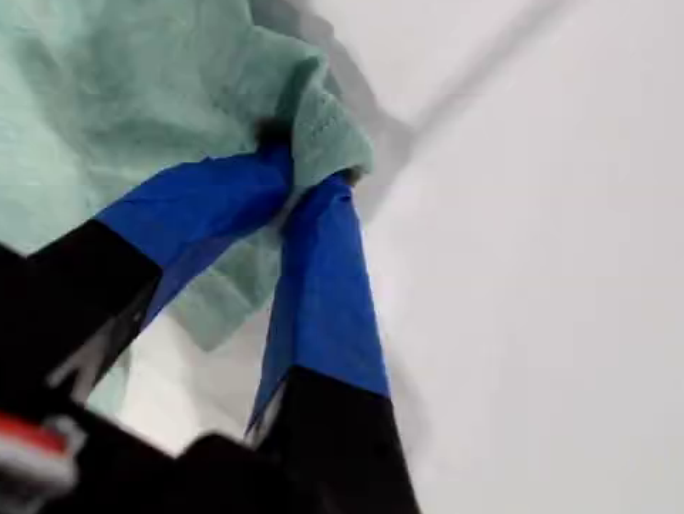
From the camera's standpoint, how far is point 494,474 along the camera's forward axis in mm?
255

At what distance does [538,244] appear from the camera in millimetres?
199

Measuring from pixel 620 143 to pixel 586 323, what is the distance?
5.7 cm

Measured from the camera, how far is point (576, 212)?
0.191 meters

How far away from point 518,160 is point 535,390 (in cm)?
8.0

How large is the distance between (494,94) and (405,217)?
0.142 ft

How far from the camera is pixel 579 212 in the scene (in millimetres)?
191

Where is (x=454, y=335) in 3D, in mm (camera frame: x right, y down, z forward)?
(35, 24, 223)

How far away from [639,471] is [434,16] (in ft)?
0.527

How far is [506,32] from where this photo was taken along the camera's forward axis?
171mm

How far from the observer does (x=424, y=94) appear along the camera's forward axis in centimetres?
18.3

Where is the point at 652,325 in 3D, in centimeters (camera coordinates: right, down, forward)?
(8.7, 1.9, 20.4)

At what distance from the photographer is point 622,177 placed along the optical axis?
0.183 metres

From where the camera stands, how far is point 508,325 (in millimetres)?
216

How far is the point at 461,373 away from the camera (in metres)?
0.231

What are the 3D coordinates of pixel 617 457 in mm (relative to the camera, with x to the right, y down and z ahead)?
(88, 64, 235)

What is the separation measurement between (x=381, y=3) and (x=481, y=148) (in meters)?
0.046

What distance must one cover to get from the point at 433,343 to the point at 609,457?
0.068 m
